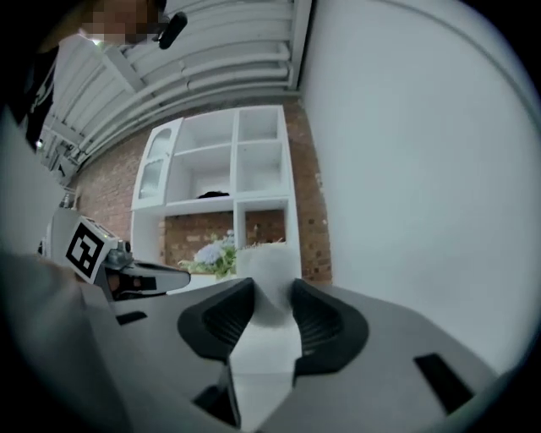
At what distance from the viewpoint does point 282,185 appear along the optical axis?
30.17 inches

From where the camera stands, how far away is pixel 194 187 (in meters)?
0.840

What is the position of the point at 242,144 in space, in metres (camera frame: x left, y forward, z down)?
(0.168, 0.648, -0.398)

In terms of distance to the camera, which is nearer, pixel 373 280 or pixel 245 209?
pixel 373 280

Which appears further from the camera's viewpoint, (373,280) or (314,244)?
(314,244)

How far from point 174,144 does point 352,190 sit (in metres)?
1.074

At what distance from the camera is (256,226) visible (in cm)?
85.4

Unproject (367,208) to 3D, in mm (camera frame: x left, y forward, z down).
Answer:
(-419, 488, -31)

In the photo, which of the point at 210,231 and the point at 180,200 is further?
the point at 210,231

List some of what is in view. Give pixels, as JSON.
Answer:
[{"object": "block", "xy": [269, 275]}]

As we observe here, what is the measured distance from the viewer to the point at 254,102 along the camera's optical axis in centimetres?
107.7

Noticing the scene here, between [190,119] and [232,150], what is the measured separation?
481 millimetres

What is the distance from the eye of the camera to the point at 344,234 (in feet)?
2.229

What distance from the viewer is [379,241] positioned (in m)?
0.415

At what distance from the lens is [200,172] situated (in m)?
0.855

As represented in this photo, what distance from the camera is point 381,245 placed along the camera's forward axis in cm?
40.5

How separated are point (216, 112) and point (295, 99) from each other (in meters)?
0.939

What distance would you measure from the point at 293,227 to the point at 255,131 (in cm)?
81.0
